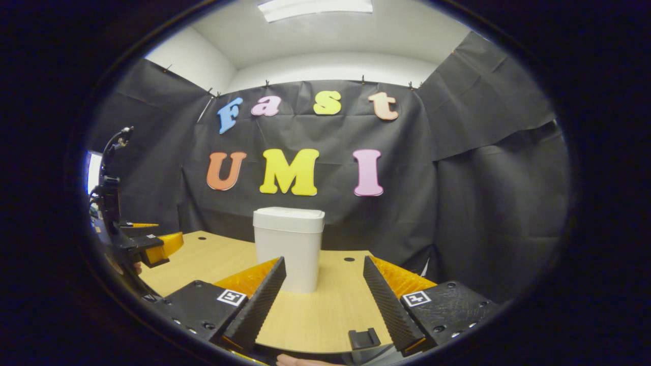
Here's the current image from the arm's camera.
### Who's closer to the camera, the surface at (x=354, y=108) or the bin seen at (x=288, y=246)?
bin seen at (x=288, y=246)

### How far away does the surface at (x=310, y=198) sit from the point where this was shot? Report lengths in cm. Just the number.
94.2

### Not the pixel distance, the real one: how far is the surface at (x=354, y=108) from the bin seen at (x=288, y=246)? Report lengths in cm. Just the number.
103.3

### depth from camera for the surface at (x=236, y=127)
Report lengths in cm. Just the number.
99.1

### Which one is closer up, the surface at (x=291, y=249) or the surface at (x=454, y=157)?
surface at (x=291, y=249)

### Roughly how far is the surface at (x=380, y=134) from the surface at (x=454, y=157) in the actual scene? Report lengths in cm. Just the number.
49.0

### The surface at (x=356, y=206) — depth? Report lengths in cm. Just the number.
90.1

